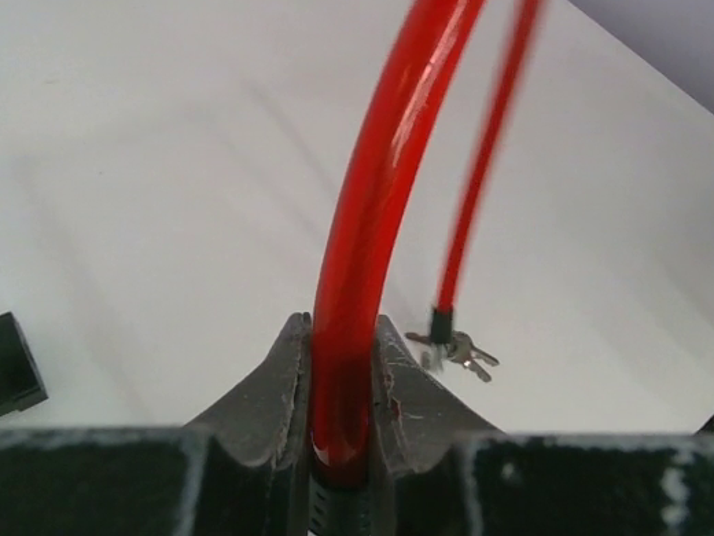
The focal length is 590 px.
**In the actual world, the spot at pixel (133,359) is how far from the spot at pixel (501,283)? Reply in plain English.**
About 28.2 cm, straight-line.

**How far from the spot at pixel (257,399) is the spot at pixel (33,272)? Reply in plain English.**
~36.0 cm

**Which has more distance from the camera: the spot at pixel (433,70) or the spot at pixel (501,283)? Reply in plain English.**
The spot at pixel (501,283) is the farther one.

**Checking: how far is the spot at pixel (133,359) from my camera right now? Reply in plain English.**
That's 37.2 cm.

